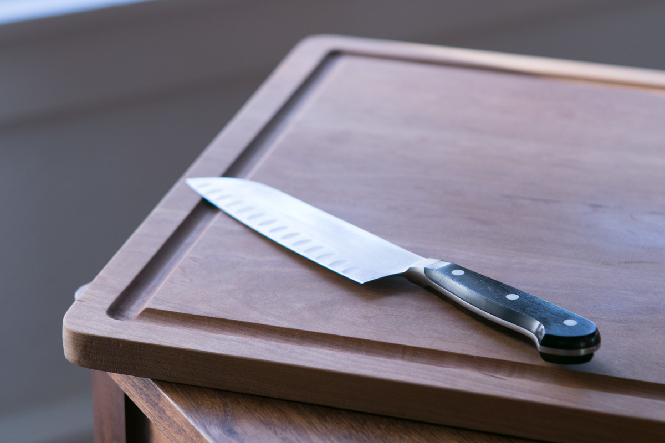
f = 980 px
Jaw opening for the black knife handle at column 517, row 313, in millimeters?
22 millimeters
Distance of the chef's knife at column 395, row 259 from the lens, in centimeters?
62.3 centimeters
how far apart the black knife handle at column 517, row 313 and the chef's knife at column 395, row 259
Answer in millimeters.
96 millimeters
